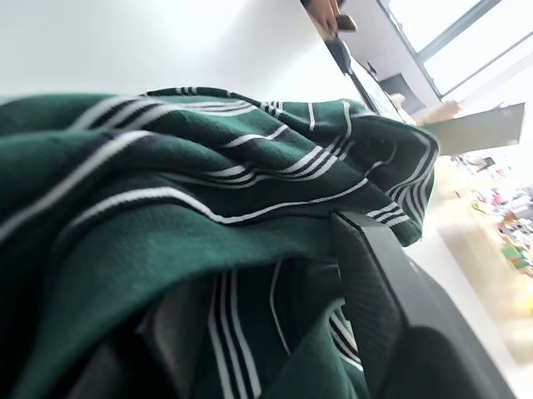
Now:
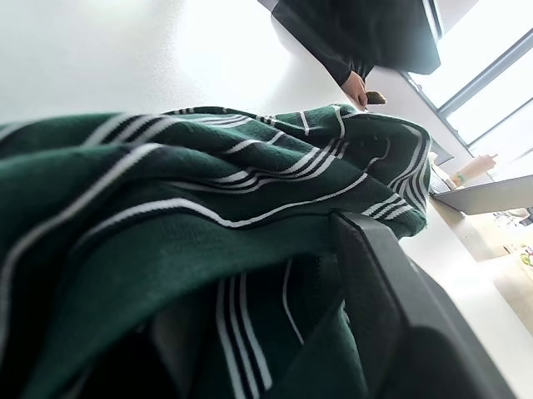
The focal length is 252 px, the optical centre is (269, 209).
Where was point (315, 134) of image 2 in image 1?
moved
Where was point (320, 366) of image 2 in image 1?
moved
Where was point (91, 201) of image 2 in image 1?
moved
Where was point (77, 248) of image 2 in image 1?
on the gripper
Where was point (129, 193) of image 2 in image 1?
on the gripper
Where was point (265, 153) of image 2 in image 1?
moved
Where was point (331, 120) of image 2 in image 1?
moved
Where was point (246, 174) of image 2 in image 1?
moved
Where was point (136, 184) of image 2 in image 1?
on the gripper
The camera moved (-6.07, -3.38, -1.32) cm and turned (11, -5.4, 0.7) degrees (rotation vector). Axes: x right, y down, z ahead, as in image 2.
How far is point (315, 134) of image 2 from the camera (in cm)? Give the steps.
Match in image 1: it moved, so can't triangulate
Depth ~ 12.5 cm
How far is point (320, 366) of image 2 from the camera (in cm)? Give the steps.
Match in image 1: it moved, so can't triangulate
Depth ~ 7.8 cm
